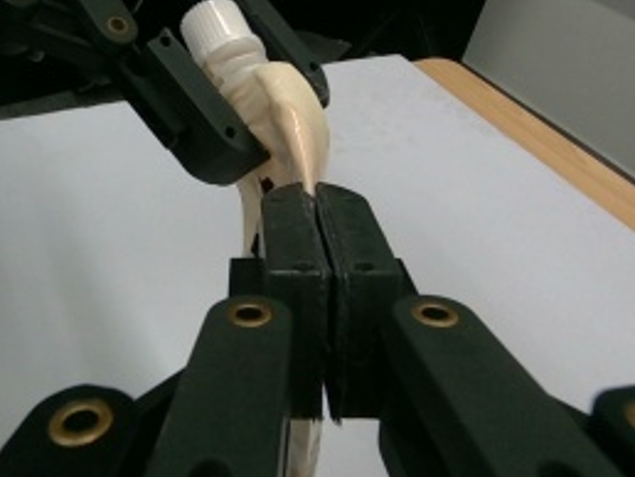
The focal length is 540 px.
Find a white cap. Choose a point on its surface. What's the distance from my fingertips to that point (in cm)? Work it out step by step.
Where the fingertips would meet: pixel (304, 225), depth ≈ 11.2 cm
White cap: pixel (215, 25), depth ≈ 13.7 cm
Ahead = object depth - fingertip depth = 13.7 - 11.2 = 2.5 cm
Right of the fingertips ≈ -2.1 cm
Down from the fingertips ≈ -5.0 cm
Distance = sqrt(ahead^2 + right^2 + down^2) = sqrt(2.5^2 + (-2.1)^2 + (-5.0)^2) = 6.0 cm
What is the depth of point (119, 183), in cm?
39.7
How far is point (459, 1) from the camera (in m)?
1.408
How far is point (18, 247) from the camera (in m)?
0.343
